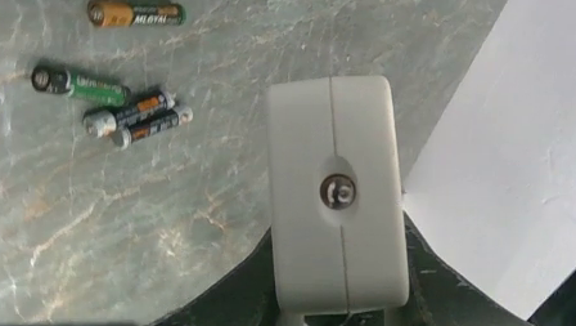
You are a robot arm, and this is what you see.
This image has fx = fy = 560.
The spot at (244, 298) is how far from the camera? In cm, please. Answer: 8.7 centimetres
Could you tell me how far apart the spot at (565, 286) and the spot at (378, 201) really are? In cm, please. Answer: 21.7 centimetres
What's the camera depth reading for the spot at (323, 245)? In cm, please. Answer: 9.0 centimetres
